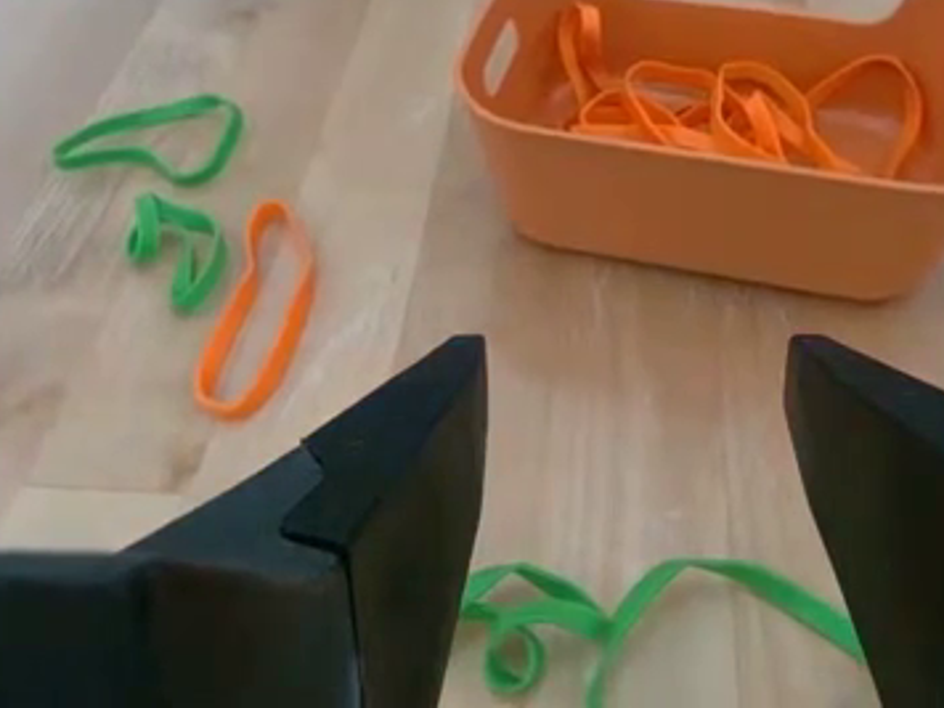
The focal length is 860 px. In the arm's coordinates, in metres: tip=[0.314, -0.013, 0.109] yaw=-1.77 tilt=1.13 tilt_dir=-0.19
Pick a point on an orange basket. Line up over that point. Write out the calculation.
Orange basket: at (839, 234)
Going straight down, the gripper lands at: (618, 686)
Error right in the picture ≈ 0.063 m
Error up in the picture ≈ 0.097 m
Picture right, in the arm's axes = (cos(yaw), sin(yaw)) = (cos(-1.77), sin(-1.77)) = (-0.198, -0.980)
Picture up, in the arm's axes = (-sin(yaw), cos(yaw)) = (0.980, -0.198)
Move = error right * picture right + error up * picture up = 0.063 * (-0.198, -0.980) + 0.097 * (0.980, -0.198) = (0.083, -0.081) m
Goal = tip + move = (0.314, -0.013) + (0.083, -0.081) = (0.397, -0.094) m
Length of the move = sqrt(0.083^2 + (-0.081)^2) = 0.116 m
Lined up before the move (within 0.02 m)? 0.116 >= 0.02, so no
